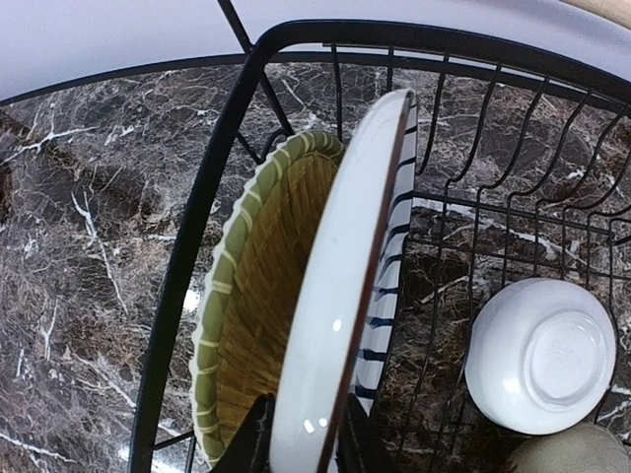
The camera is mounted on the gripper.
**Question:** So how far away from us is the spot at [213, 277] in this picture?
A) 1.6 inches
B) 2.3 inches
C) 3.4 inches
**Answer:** C) 3.4 inches

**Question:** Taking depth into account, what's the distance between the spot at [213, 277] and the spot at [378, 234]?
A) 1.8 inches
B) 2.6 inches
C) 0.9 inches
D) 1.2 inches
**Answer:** A) 1.8 inches

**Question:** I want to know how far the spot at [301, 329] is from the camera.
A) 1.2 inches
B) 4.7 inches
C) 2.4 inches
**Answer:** C) 2.4 inches

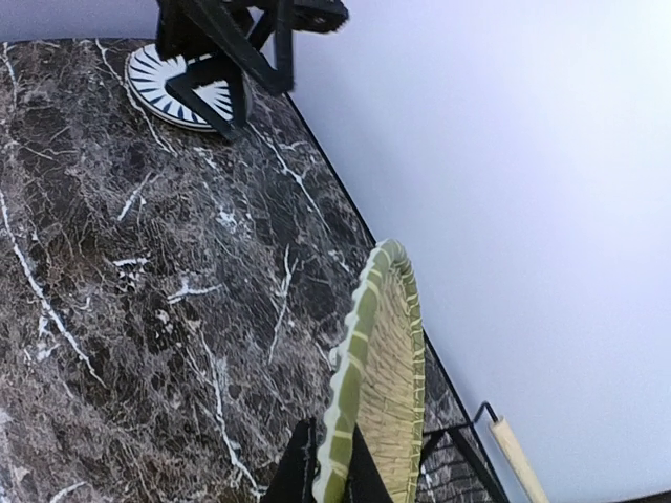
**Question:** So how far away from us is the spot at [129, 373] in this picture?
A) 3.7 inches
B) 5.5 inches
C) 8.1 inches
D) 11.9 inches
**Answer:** D) 11.9 inches

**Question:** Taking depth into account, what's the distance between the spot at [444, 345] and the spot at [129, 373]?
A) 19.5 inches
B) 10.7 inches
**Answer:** A) 19.5 inches

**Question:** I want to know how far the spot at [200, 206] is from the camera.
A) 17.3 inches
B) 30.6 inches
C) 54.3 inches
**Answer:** A) 17.3 inches

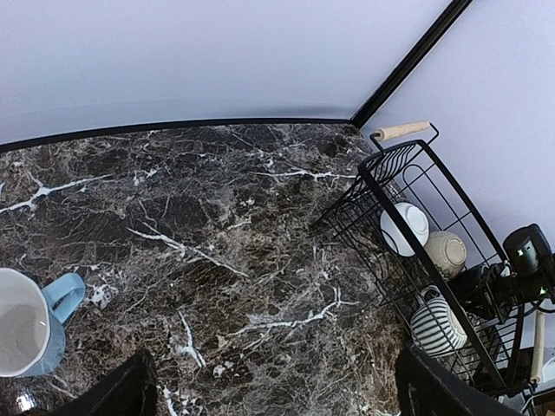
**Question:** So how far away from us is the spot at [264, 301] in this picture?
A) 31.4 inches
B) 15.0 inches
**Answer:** B) 15.0 inches

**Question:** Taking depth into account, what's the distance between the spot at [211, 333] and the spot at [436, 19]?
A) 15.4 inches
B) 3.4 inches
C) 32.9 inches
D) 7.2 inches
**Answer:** C) 32.9 inches

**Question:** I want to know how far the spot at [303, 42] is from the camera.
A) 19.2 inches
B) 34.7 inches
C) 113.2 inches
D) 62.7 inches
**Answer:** A) 19.2 inches

